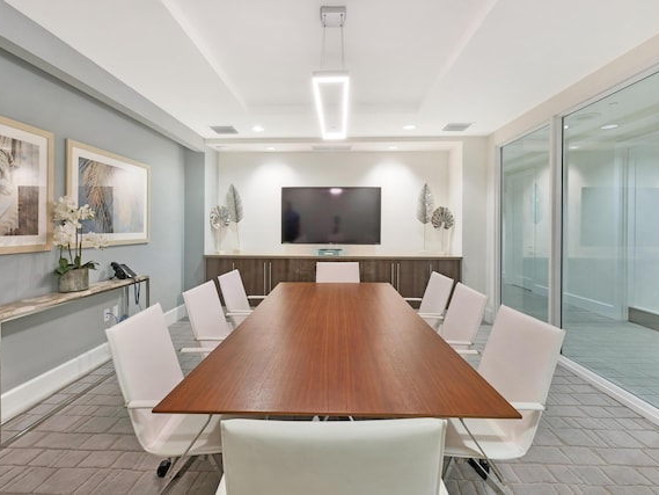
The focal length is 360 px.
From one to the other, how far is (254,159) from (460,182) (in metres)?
3.16

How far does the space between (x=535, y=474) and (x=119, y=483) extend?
216 cm

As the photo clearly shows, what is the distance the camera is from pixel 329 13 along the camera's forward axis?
2.40 meters

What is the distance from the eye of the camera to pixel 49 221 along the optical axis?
2.66 metres

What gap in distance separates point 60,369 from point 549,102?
16.8 ft

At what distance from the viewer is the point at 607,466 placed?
199cm

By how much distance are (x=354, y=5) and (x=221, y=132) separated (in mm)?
2967

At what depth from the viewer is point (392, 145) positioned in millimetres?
5266

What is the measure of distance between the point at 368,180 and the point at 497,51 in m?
3.06

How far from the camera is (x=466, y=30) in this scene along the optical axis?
265cm

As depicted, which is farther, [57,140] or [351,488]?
[57,140]

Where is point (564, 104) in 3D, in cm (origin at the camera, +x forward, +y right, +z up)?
(343, 222, 135)

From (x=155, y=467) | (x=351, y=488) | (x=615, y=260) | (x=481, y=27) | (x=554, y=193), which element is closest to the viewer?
(x=351, y=488)

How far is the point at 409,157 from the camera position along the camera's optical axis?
18.5 feet

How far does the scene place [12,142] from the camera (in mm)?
2337

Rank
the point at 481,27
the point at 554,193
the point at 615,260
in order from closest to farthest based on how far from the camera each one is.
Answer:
1. the point at 481,27
2. the point at 615,260
3. the point at 554,193

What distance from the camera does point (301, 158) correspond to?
5.66 meters

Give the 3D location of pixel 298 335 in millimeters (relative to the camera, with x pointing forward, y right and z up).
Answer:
(1811, -161, -449)

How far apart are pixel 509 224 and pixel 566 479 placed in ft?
10.8

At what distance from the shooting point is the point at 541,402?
4.54 ft

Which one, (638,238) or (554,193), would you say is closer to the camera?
(638,238)

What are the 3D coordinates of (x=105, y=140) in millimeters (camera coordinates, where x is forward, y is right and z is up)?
(3372, -2159, 1029)

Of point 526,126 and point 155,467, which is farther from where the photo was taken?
point 526,126
